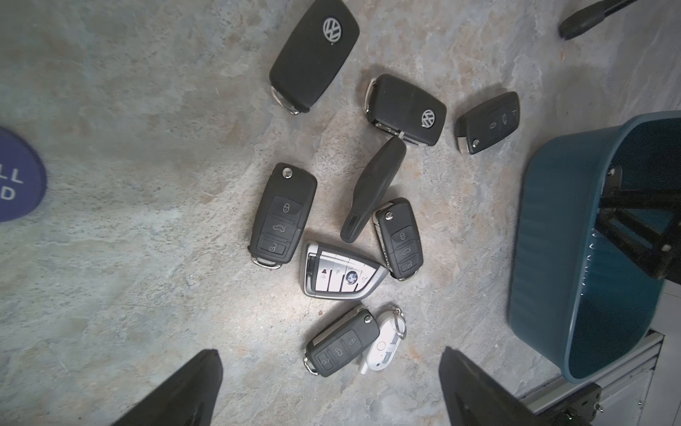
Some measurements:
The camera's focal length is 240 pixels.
Operator: For the black key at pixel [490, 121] to reach the white fob at pixel [377, 357], which vertical direction in the image does it need to move?
Robot: Down.
Operator: Vertical direction only, in the image: which way is the silver key fob at pixel [341, 276] from the black key, up or down?
Robot: Down.
Operator: relative to the white fob at pixel [377, 357], is the black key left or right in the picture?
Robot: Right.
Operator: In the picture, would the black key be moved right or left to get to the silver key fob at pixel [341, 276]?
Robot: Left.
Operator: do the fingertips undershoot the white fob at pixel [377, 357] when the gripper goes 20 centimetres forward? Reply YES or NO.
Robot: NO.
Operator: Is a 10 centimetres forward movement of the gripper going to undershoot the silver key fob at pixel [341, 276] with the fingertips? Reply YES or NO.
Robot: NO.
